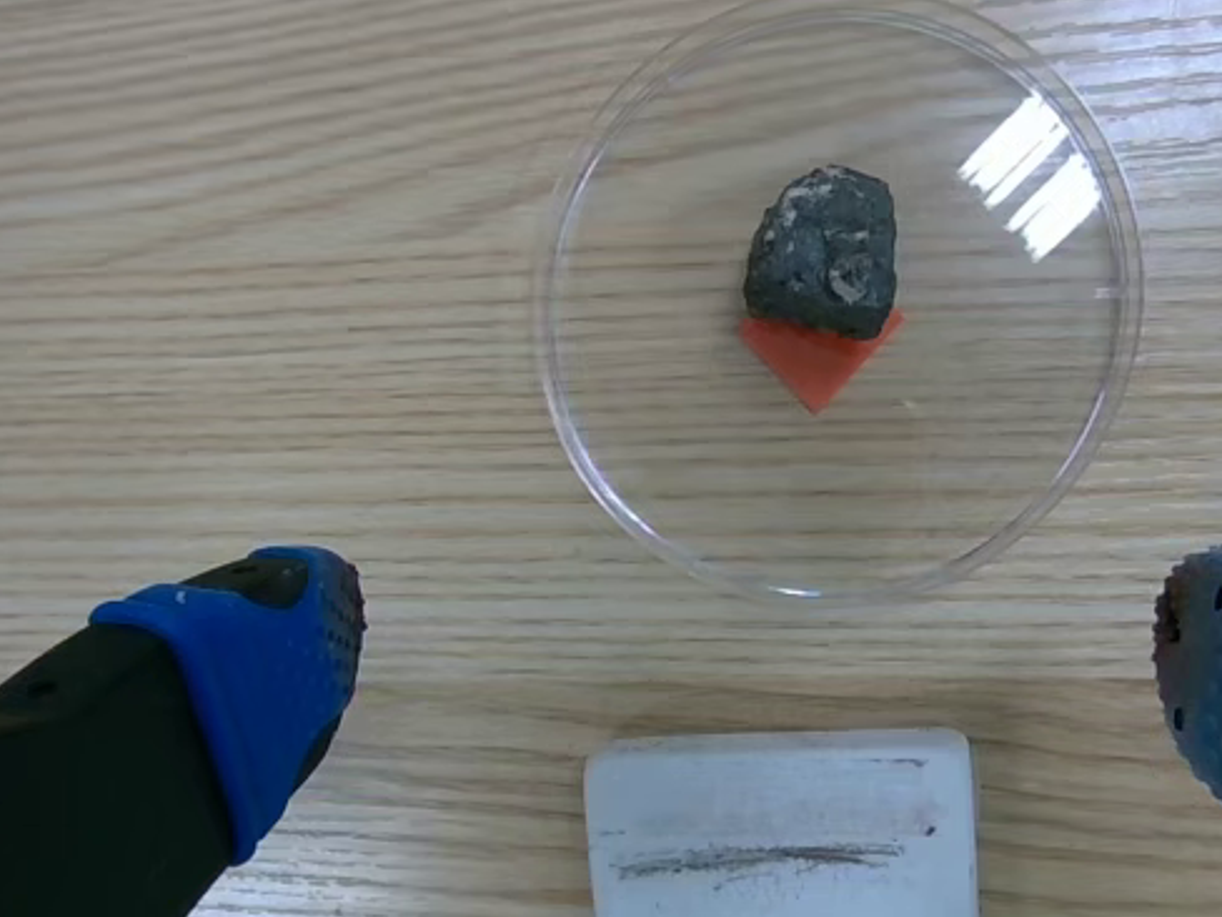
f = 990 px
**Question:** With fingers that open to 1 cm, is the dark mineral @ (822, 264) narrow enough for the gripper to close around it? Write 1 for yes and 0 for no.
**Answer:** 0

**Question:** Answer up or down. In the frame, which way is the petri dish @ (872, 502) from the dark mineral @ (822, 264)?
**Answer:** Down.

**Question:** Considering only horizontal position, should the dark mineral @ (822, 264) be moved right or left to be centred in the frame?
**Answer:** Left.

